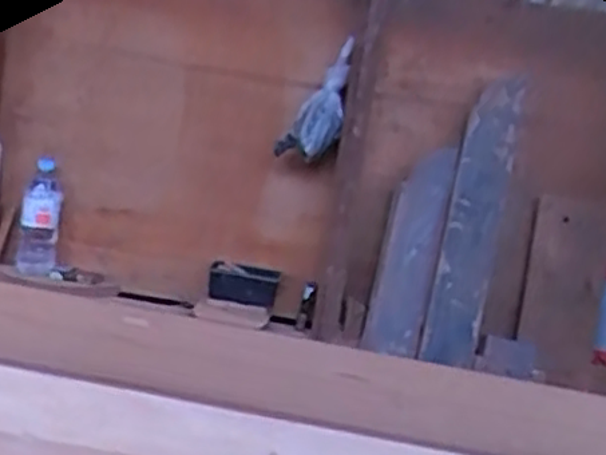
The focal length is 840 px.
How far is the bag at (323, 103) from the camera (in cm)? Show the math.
Opposite edges: (354, 38), (274, 155)
Actual size ≈ 26.1 cm
Size in the image = √((354 − 274)² + (155 − 38)²) = 142 px
Depth = focal length × actual size ÷ size in the image = 840 × 26.1 ÷ 142 = 154.4 cm
